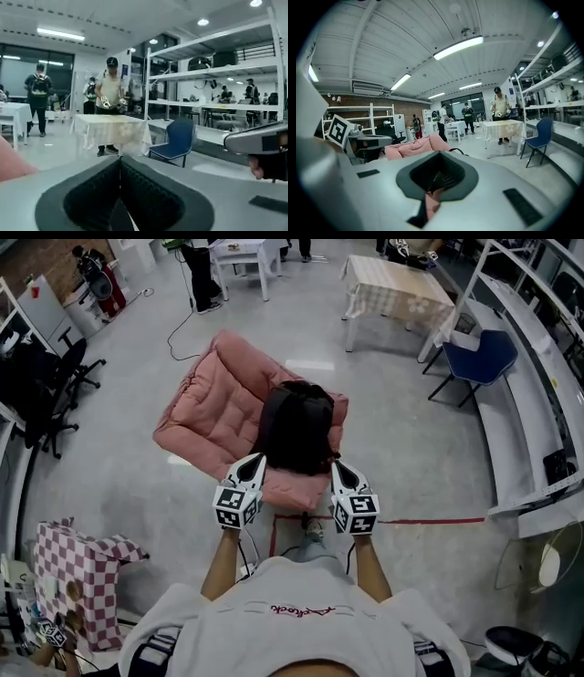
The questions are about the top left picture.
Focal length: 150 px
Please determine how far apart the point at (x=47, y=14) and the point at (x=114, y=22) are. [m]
approximately 1.65 m
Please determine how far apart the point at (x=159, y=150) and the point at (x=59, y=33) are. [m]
approximately 3.45 m
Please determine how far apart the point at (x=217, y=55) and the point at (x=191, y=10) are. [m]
approximately 1.41 m
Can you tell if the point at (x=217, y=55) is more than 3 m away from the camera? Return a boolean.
false
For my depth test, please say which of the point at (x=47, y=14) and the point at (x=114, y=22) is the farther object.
the point at (x=114, y=22)
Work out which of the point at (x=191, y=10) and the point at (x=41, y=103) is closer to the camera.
the point at (x=191, y=10)
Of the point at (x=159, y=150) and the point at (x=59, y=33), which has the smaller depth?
the point at (x=159, y=150)
